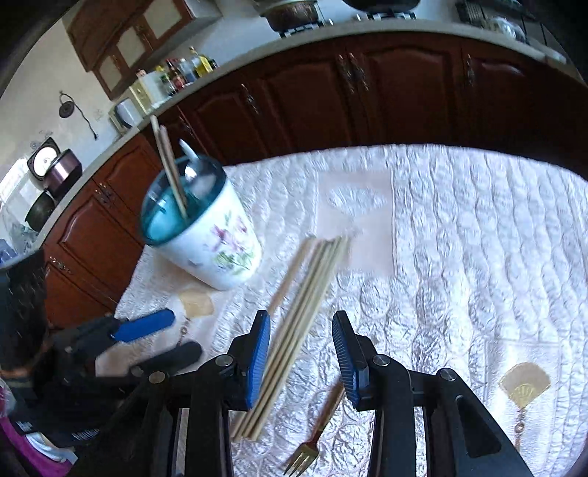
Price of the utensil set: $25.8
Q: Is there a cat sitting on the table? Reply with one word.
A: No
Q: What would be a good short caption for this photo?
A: Robot gripper hovering over chopsticks and a fork on a white kitchen table.
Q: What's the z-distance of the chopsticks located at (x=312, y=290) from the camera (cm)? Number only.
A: 23.4
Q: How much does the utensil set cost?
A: $25.8
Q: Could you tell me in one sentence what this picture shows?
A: A black robot gripper with blue-tipped fingers reaches over a table with a quilted white cover, where chopsticks, a fork and a floral cup of utensils sit in a kitchen with dark wood cabinets.
